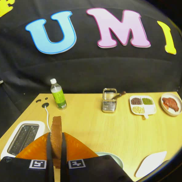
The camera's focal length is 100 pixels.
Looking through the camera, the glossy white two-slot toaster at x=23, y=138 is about 8.7in away.
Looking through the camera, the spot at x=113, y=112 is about 20.7in away.
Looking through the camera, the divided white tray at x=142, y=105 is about 20.7in away.
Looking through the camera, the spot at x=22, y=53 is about 22.3in away.
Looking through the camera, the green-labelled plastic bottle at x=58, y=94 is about 20.5in away.
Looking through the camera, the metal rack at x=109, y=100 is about 20.4in away.
